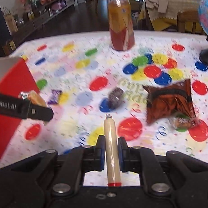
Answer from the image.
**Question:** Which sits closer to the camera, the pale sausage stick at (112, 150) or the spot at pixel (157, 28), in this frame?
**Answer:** The pale sausage stick at (112, 150)

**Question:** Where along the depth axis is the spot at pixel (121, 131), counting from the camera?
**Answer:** 29.2 centimeters

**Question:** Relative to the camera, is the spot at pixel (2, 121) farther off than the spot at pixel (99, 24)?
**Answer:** Nope

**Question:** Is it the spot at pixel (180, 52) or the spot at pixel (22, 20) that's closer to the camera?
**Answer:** The spot at pixel (180, 52)

